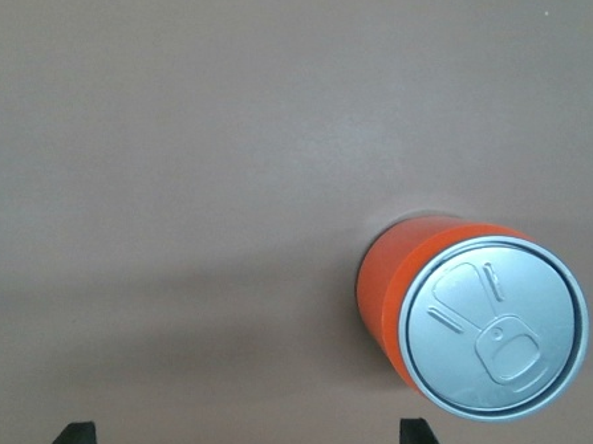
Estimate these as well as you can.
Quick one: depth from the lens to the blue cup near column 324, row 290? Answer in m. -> not in the image
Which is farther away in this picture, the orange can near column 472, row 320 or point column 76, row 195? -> point column 76, row 195
